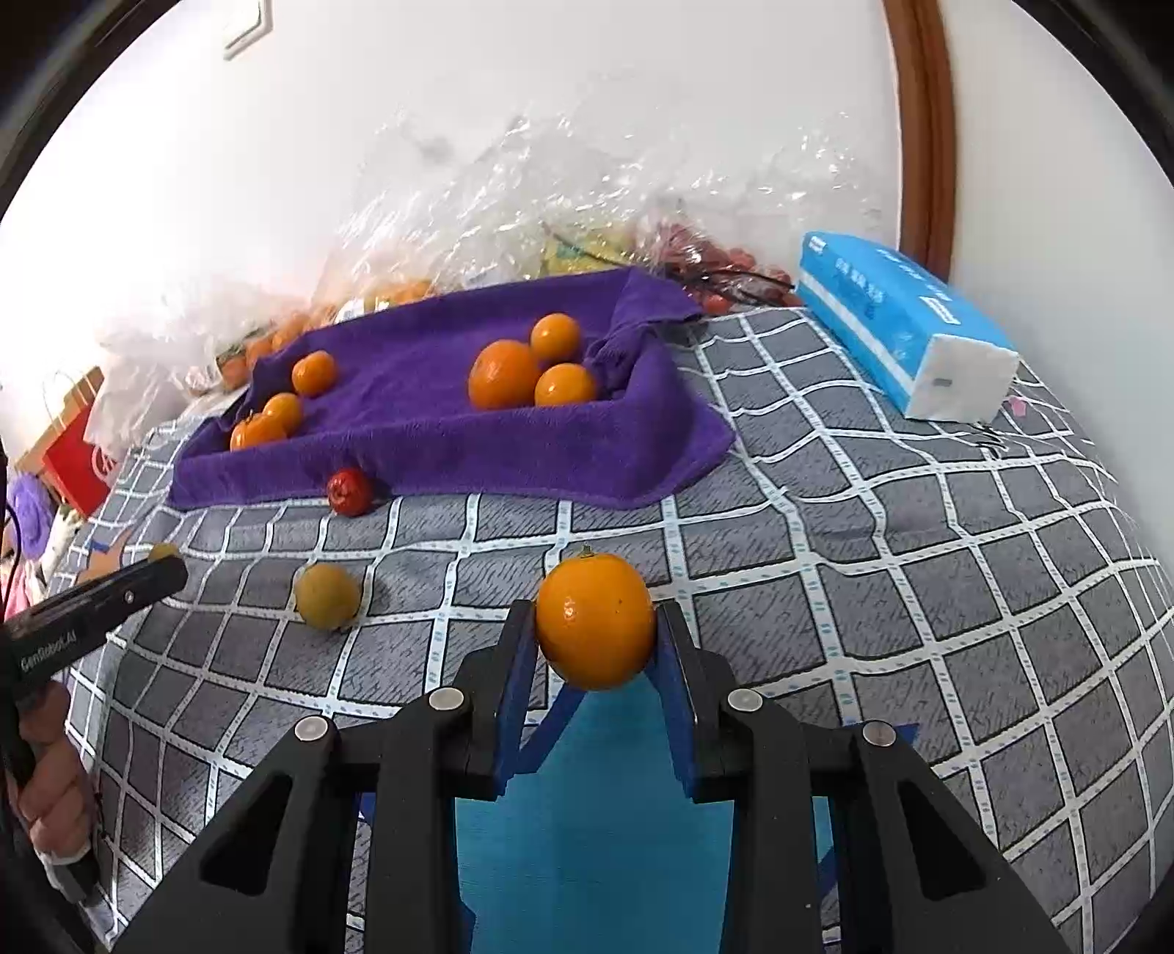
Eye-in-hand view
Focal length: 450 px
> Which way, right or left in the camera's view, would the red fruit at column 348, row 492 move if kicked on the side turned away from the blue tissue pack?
right
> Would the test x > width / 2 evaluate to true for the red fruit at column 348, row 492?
no
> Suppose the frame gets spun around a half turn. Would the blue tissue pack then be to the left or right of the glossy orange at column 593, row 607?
left
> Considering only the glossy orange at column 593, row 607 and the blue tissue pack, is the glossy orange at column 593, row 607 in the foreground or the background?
the foreground
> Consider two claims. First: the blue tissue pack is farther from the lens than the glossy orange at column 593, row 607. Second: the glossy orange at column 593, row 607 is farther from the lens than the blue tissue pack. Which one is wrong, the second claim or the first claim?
the second claim
